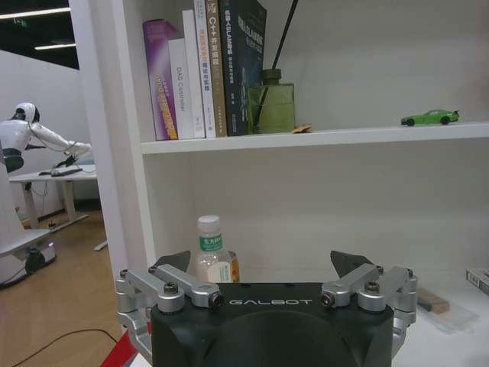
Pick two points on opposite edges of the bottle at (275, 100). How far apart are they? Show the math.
Real span ~ 8.5 cm
Endpoints: (248, 101), (293, 100)
Span in the image = sqrt((293 - 248)**2 + (101 - 100)**2) = 45 px
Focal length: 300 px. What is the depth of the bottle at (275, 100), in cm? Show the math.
Distance from the camera = focal length * real span / span in the image = 300 * 8.5 / 45 = 56.7 cm
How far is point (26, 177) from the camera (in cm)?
309.2
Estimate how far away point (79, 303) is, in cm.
203.9
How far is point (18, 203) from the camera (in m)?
3.437
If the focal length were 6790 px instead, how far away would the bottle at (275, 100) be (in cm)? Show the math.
Distance from the camera = focal length * real span / span in the image = 6790 * 8.5 / 45 = 1282.6 cm
